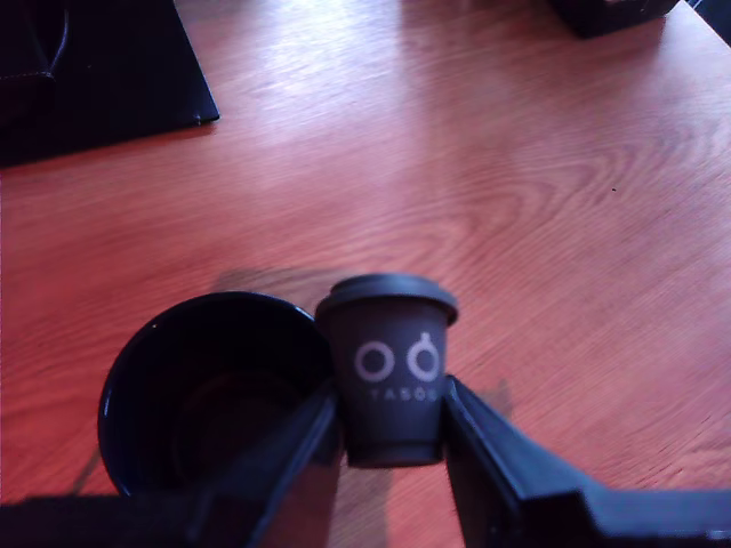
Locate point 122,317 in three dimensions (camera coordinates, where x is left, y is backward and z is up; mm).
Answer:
(130, -282, -24)

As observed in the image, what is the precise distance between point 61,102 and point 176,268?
0.438 ft

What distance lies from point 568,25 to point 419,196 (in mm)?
241

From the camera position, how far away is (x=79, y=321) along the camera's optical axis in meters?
0.277

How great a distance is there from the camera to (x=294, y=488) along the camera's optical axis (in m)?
0.087

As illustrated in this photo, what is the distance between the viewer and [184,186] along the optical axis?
323mm

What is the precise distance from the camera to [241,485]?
8.2cm

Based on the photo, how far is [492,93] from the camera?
0.403m

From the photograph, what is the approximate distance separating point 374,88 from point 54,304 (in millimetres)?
254

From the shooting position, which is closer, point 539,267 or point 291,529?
point 291,529

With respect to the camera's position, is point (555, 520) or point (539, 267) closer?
point (555, 520)

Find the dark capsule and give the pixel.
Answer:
[388,360]

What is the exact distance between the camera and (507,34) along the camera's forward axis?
17.16 inches

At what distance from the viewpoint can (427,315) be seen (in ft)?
0.377

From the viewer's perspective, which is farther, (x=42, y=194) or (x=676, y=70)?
(x=676, y=70)

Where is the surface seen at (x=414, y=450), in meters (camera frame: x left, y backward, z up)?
(-0.010, -0.107, -0.036)

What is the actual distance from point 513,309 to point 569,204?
0.098 m

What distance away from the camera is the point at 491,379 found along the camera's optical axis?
0.986 feet
